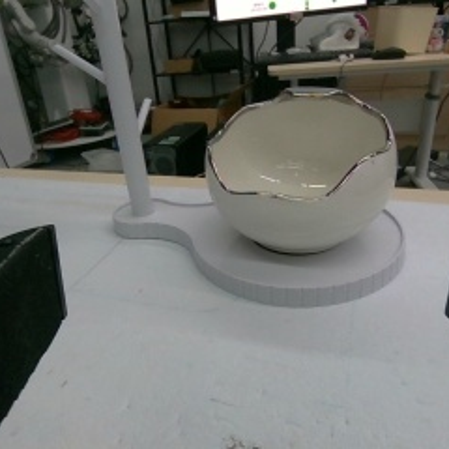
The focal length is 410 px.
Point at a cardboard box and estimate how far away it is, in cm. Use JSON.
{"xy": [210, 109], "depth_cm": 260.3}
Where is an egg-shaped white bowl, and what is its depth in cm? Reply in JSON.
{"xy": [300, 156], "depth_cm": 34.0}
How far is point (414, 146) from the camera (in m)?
2.081
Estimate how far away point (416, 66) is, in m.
1.296
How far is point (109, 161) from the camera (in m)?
2.671
